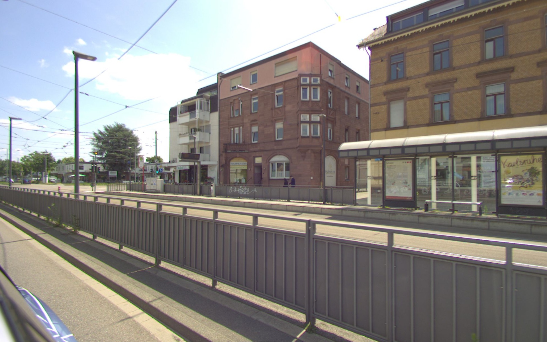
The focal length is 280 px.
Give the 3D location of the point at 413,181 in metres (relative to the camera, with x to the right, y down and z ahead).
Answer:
(6.23, 0.51, 12.27)

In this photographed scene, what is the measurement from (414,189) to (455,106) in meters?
11.1

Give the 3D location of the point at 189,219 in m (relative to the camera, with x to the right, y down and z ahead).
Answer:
(-3.52, 2.09, 12.54)

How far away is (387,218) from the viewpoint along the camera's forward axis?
10834mm

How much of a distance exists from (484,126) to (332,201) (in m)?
12.2

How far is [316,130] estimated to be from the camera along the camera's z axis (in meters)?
28.0

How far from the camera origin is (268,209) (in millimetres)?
14802

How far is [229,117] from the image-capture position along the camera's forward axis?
3534 centimetres

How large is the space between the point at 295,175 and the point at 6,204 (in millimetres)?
21289

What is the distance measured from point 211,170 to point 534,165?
32418 mm

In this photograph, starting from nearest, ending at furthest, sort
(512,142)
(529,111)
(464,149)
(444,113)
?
(512,142)
(464,149)
(529,111)
(444,113)

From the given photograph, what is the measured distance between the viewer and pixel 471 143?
376 inches

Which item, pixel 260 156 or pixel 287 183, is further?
pixel 260 156

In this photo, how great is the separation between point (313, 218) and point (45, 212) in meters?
9.74

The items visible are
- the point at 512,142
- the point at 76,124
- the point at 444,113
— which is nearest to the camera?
the point at 76,124

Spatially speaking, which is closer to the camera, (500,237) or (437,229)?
(500,237)

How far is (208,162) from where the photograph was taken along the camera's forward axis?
37.6 metres

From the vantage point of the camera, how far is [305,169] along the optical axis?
2766 centimetres

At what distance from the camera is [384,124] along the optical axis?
22.9m

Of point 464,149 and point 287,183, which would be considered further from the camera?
point 287,183

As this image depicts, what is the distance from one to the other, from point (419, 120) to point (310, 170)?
1014 centimetres

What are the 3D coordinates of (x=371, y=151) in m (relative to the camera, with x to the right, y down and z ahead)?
(4.26, -0.75, 11.77)

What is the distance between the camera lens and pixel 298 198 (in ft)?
53.8
